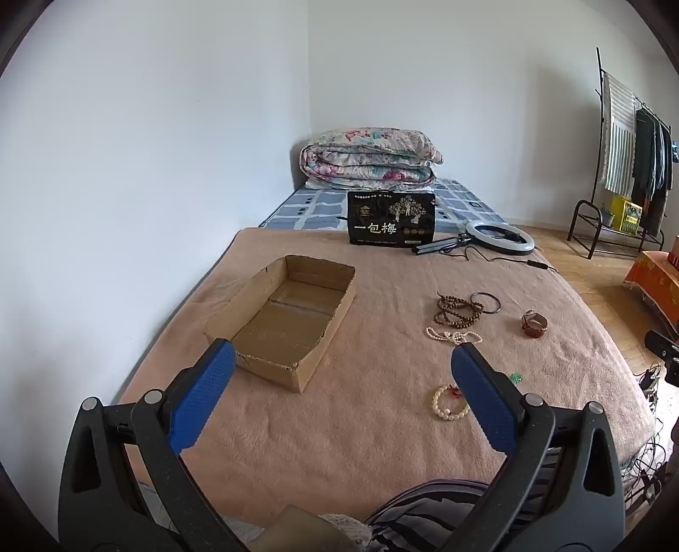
[request] Along the camera's depth axis, how much farther is the black packet at (391, 218) than the cardboard box at (289, 323)?
A) 1017 millimetres
B) 484 millimetres
C) 231 millimetres
D) 2136 millimetres
[reply] C) 231 millimetres
[request] Please tell me the depth of the folded floral quilt at (369, 159) as seen from the camera.
A) 2130 millimetres
B) 1268 millimetres
C) 754 millimetres
D) 3579 millimetres
[reply] B) 1268 millimetres
[request] Estimate the extra distance from the camera to the point at (248, 280) compared with the point at (187, 313).
A) 112 millimetres
B) 74 millimetres
[reply] A) 112 millimetres
[request] Would you say the point at (407, 86) or the point at (262, 382) is farther from the camera?
A) the point at (407, 86)
B) the point at (262, 382)
[reply] A) the point at (407, 86)
[request] So which is further, the point at (345, 432) or the point at (524, 216)?
A) the point at (524, 216)
B) the point at (345, 432)
[reply] A) the point at (524, 216)
[request] Please estimate how far the black packet at (391, 218) lies from the point at (345, 432).
A) 540 millimetres
B) 251 millimetres
[reply] A) 540 millimetres
[request] I need to know if the point at (405, 121) is closer than 800 millimetres to the camera.
A) No
B) Yes
[reply] A) No
